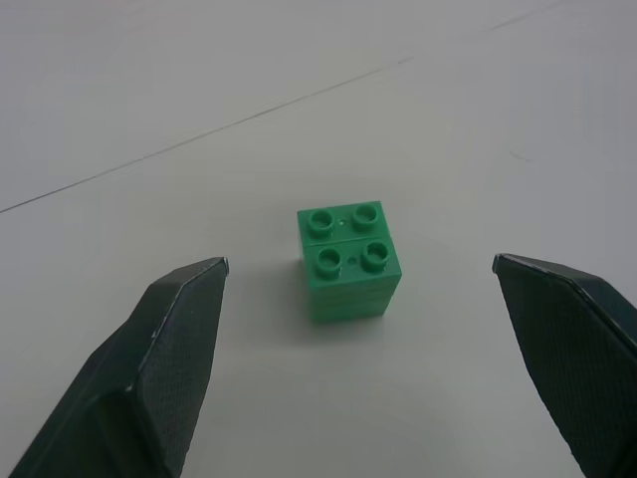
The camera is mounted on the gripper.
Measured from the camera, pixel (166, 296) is 7 centimeters away.
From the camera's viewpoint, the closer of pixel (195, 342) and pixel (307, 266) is pixel (195, 342).
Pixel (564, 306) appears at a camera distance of 7 centimeters.
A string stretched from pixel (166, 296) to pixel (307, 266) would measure 7 centimeters.
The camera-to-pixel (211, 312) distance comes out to 9 centimeters.
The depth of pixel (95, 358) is 6 centimeters.
